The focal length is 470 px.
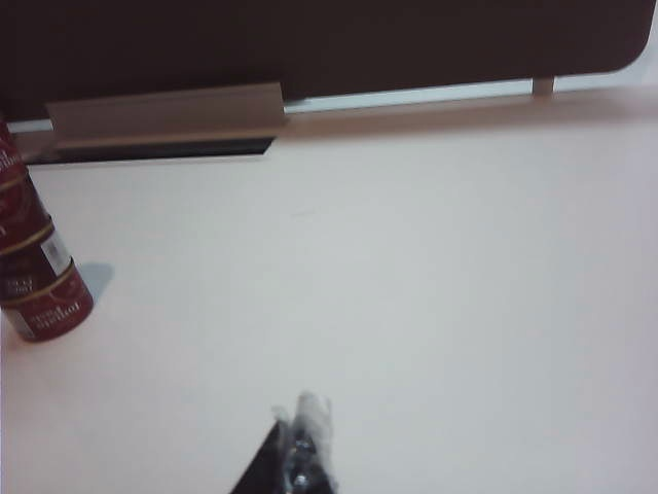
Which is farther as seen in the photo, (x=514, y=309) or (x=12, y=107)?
(x=12, y=107)

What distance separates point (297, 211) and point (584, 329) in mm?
250

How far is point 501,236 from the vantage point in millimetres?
348

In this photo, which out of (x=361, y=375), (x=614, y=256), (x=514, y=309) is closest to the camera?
(x=361, y=375)

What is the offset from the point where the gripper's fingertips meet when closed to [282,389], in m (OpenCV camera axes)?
(-0.020, 0.043, 0.164)

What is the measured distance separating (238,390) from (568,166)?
0.34 metres

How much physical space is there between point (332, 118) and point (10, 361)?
45.1 cm

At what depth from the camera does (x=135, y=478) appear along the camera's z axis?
0.749 ft

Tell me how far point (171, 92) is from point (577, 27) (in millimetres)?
526

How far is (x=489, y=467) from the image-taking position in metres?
0.21

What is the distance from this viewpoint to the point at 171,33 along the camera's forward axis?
621 mm

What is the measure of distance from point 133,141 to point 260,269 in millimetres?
419

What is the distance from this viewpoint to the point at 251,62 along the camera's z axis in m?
0.62

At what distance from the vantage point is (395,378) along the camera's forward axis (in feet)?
0.84

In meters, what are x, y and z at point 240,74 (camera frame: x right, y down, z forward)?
(-0.128, -0.231, 0.635)

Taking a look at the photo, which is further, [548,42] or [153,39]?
[153,39]

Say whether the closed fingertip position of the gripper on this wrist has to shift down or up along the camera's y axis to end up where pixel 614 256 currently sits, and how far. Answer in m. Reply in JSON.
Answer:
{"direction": "up", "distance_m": 0.030}

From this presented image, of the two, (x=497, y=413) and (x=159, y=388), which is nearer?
(x=497, y=413)

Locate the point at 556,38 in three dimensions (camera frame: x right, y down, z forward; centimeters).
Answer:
(25.1, -23.4, 53.1)

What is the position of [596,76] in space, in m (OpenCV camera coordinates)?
(0.325, -0.210, 0.583)

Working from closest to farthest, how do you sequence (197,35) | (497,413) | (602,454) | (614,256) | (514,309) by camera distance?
(602,454), (497,413), (514,309), (614,256), (197,35)

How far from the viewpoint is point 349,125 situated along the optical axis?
0.60 meters

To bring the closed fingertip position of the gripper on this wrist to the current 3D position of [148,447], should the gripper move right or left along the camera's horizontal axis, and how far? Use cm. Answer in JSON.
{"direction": "left", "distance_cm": 8.7}

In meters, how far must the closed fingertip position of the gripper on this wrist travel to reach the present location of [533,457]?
0.16

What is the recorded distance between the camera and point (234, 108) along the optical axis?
624mm

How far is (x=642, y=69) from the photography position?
58.5 cm

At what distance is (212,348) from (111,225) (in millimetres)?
230
